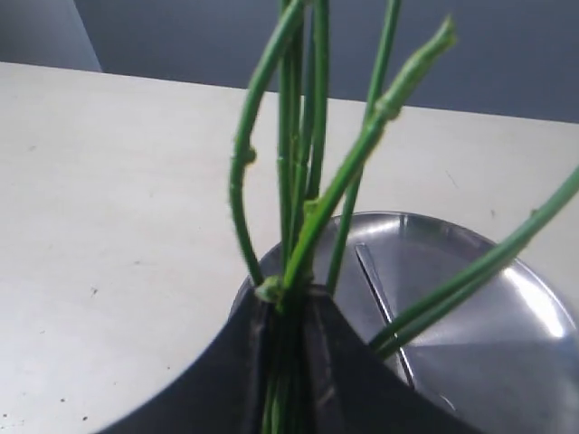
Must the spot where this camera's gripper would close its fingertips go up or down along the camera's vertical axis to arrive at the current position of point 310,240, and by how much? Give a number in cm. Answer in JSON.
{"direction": "up", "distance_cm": 2.2}

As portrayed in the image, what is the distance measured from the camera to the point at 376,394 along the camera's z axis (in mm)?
68

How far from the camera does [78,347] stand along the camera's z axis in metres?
0.370

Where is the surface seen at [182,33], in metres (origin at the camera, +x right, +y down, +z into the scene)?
(-0.223, -0.347, 0.945)

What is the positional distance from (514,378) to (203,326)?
0.782 ft

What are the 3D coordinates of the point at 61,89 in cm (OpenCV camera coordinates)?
(-36.1, -17.3, 71.8)

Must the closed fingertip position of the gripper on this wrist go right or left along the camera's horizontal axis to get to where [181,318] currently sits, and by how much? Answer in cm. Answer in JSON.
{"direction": "left", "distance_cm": 9.1}

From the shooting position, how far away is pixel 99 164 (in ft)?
1.842

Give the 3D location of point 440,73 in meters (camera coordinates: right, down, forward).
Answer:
(0.277, -0.228, 0.818)

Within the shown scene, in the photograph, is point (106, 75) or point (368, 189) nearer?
point (368, 189)

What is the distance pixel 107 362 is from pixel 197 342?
0.235 ft

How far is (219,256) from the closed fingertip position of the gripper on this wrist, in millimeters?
319

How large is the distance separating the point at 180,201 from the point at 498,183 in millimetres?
344

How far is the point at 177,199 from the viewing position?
1.640 feet

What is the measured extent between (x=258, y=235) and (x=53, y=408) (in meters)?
0.218

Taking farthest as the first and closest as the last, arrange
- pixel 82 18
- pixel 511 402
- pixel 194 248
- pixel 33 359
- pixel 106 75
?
pixel 82 18 → pixel 106 75 → pixel 194 248 → pixel 33 359 → pixel 511 402

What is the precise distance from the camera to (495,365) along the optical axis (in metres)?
0.325

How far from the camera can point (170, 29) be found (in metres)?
0.948

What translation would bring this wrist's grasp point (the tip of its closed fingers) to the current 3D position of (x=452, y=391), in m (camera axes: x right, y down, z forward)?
(0.115, 0.103, 0.194)

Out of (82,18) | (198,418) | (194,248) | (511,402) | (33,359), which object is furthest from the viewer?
(82,18)

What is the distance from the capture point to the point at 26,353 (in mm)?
370

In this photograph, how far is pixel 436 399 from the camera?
31.1 cm

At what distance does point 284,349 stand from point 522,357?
0.294 m

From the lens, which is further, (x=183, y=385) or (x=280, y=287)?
(x=280, y=287)

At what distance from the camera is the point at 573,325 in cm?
33.2

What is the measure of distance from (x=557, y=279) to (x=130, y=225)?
0.407 metres

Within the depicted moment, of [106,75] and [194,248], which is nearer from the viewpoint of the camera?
[194,248]
